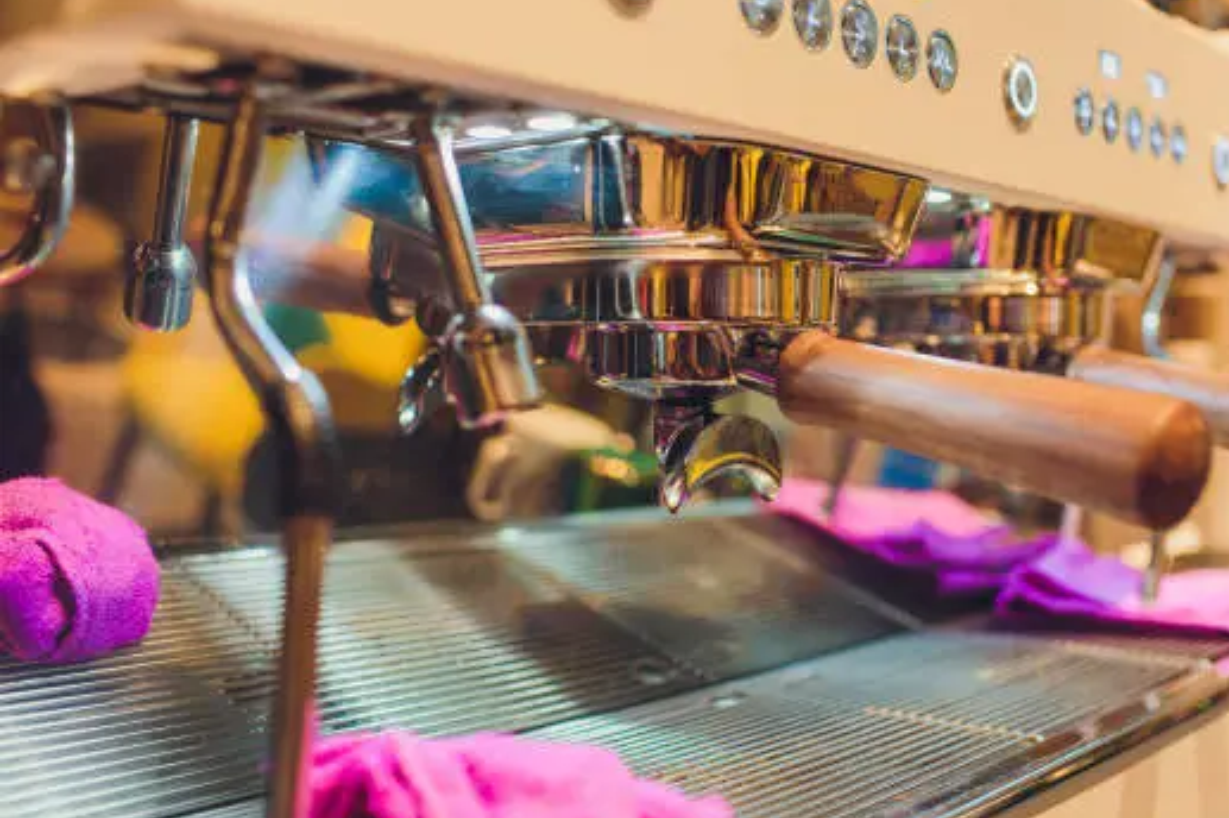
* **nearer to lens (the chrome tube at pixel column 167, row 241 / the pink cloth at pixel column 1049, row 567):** chrome tube
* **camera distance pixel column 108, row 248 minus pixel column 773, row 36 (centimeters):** 22.6
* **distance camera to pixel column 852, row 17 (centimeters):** 78.1
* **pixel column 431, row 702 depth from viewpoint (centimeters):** 88.8
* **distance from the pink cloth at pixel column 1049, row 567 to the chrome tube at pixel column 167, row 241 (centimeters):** 54.3
